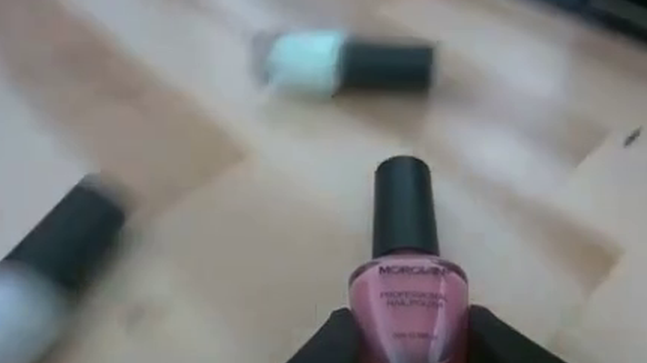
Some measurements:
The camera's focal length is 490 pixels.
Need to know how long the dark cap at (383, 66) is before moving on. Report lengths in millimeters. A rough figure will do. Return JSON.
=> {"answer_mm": 30}
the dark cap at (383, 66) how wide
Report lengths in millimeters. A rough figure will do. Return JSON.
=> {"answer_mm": 14}
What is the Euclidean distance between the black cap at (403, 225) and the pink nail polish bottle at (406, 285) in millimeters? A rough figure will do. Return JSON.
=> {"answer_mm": 18}
